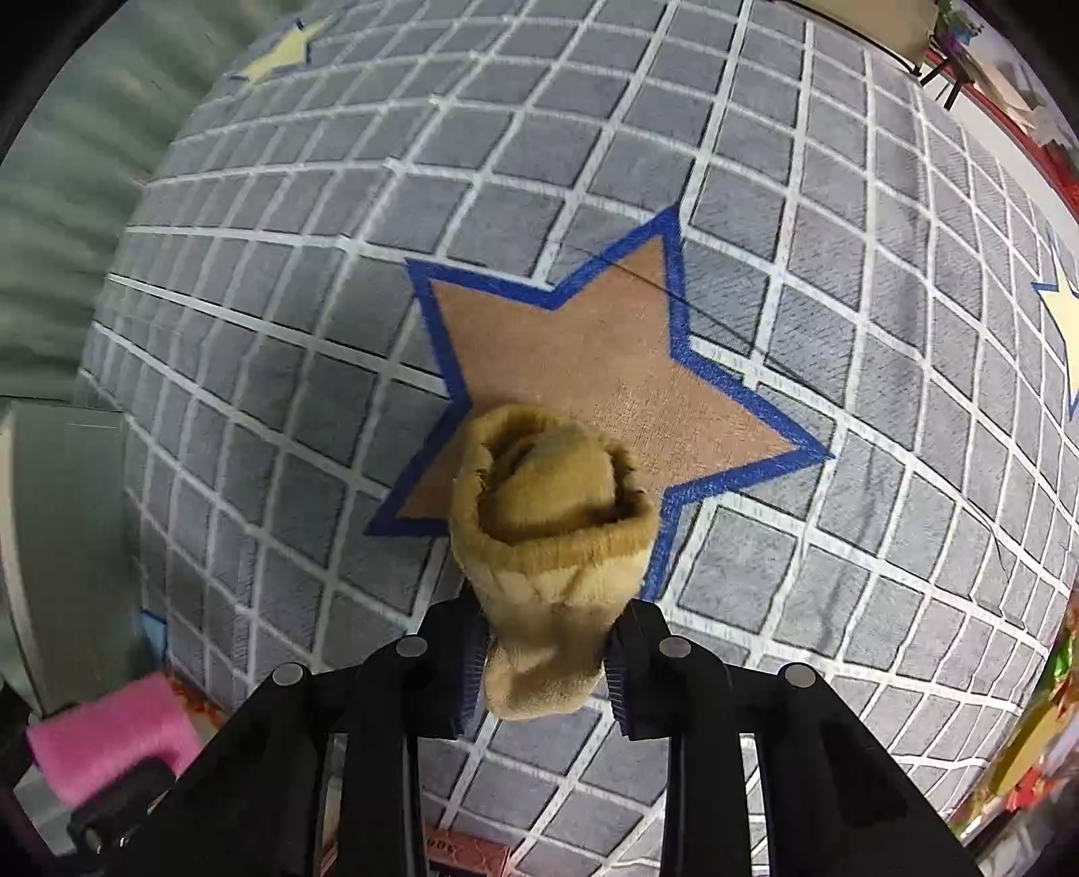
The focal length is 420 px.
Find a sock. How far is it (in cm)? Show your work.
Pixel: (547, 540)
Edges: (460, 569), (654, 541)
Apparent size = √((654 - 460)² + (569 - 541)²) = 196 px
Real size ≈ 3.9 cm
Depth = focal length · real size / apparent size = 420 · 3.9 / 196 = 8.4 cm
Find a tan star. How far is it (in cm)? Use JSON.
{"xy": [594, 378], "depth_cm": 12.7}
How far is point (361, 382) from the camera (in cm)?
13.7
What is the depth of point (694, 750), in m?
0.052
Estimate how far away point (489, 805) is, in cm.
13.2
